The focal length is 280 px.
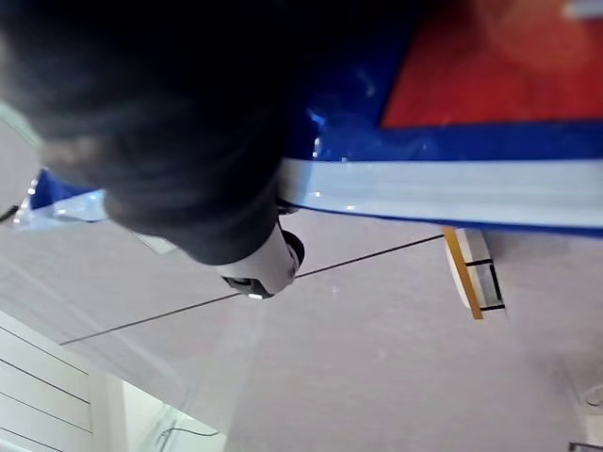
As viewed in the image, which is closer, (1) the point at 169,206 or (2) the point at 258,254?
(1) the point at 169,206

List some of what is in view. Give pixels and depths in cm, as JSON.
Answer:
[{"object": "tube", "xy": [470, 141], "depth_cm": 5.3}]

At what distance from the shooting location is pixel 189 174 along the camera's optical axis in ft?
0.20

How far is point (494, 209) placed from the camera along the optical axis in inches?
2.13

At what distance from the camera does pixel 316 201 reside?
0.08 meters

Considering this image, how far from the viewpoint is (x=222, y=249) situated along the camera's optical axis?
8.4 centimetres

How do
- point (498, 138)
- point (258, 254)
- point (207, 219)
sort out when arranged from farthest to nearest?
point (258, 254) > point (207, 219) > point (498, 138)

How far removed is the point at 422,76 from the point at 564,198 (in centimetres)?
3.4

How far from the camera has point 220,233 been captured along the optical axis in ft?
0.25

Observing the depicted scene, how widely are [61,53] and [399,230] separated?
0.47m

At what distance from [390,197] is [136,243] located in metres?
0.62

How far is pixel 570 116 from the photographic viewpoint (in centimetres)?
4.6

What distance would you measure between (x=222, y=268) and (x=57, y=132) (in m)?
0.06

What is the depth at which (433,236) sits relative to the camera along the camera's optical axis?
46.4 cm

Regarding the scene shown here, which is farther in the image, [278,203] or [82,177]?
[278,203]

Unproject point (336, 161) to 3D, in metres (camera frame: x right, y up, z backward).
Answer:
(0.010, 0.018, -0.069)

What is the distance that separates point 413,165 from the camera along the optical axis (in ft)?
0.19

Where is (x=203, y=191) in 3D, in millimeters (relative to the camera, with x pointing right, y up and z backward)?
(-20, 10, -64)
